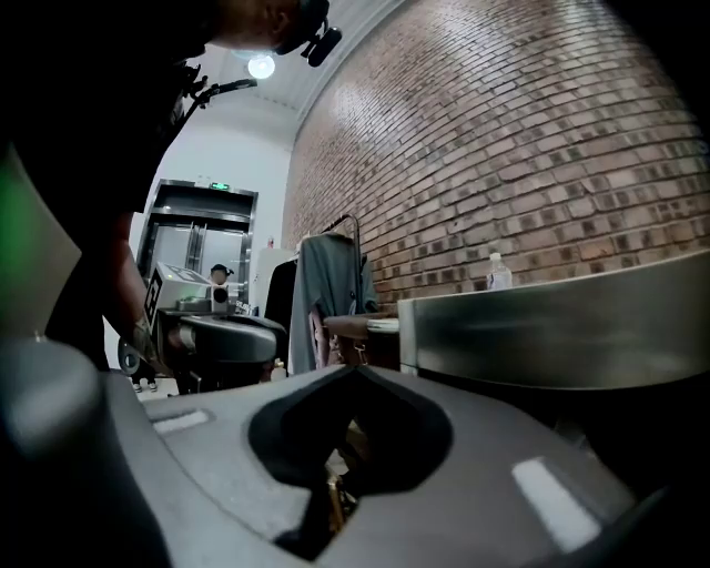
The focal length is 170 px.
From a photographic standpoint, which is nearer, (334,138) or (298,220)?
(334,138)

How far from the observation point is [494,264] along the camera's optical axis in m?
0.405

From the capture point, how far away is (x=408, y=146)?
2.397ft

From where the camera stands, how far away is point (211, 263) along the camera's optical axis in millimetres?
2295

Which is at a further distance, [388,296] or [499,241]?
[388,296]

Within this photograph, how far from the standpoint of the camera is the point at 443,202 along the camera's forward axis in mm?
607

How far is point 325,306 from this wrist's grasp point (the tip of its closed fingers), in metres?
0.548

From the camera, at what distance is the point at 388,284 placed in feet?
2.746

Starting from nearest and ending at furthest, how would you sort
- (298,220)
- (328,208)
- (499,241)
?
(499,241) → (328,208) → (298,220)

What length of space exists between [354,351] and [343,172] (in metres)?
1.417

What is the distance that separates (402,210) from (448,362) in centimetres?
78.1

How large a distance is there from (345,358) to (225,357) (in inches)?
10.71

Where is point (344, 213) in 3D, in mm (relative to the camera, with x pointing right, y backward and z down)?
(-99, -1198, -527)

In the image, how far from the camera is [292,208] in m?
2.456

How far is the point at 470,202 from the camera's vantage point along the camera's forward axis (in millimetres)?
518

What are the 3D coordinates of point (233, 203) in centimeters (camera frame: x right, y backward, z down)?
(-226.6, -249.0, -147.1)

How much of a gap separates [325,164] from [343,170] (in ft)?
1.599

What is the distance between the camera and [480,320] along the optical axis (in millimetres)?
123

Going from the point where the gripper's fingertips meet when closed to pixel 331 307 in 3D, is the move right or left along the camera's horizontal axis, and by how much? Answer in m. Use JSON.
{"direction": "left", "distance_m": 0.100}

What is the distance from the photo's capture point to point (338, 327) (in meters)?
0.337

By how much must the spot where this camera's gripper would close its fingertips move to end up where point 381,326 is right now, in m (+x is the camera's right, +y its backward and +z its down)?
(0.042, -0.140, 0.011)

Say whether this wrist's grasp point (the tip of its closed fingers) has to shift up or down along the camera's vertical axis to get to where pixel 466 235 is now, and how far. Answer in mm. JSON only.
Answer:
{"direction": "up", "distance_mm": 229}

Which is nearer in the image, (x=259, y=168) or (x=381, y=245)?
(x=381, y=245)

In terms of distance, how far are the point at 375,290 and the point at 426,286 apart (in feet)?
1.015

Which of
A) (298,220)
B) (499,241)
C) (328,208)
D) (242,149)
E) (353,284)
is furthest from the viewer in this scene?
(242,149)

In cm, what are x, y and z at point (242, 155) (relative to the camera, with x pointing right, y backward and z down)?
(-231.0, -248.9, -257.1)

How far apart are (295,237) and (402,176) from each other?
1751mm
